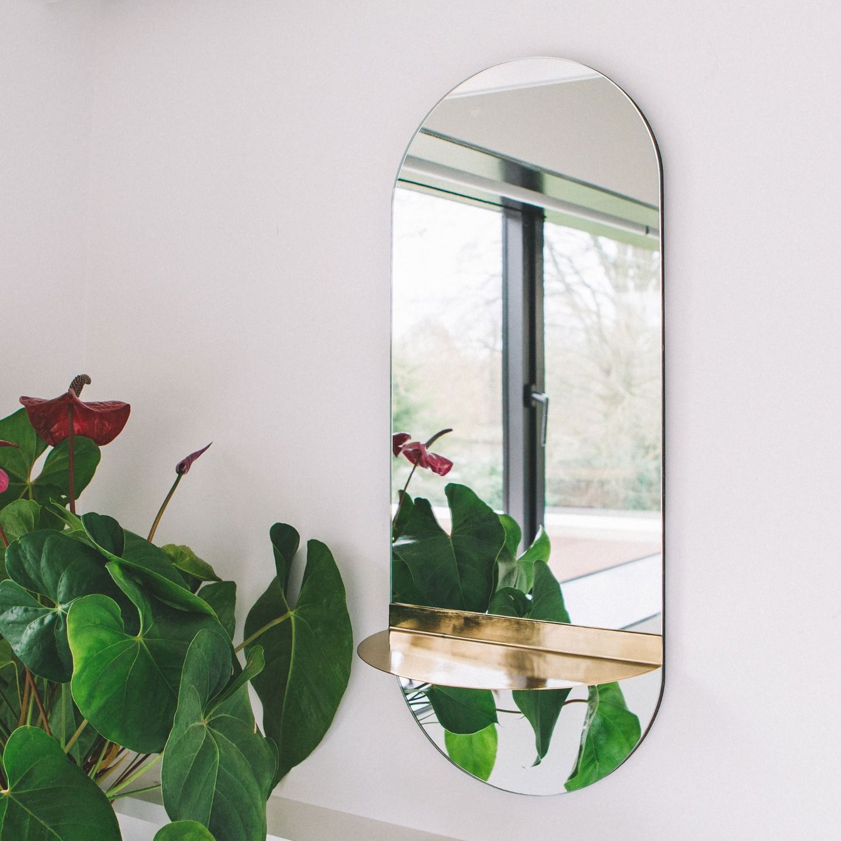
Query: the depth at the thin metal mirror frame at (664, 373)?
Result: 1.35 meters
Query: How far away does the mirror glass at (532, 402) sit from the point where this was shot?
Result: 1.42 meters
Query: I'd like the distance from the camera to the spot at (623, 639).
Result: 1.36 meters
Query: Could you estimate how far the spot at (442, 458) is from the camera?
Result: 1.47 meters
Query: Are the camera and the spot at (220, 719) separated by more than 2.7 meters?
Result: nope
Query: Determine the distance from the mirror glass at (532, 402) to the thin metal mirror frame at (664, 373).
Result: 0.15 meters
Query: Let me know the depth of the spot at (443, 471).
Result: 1.47 meters
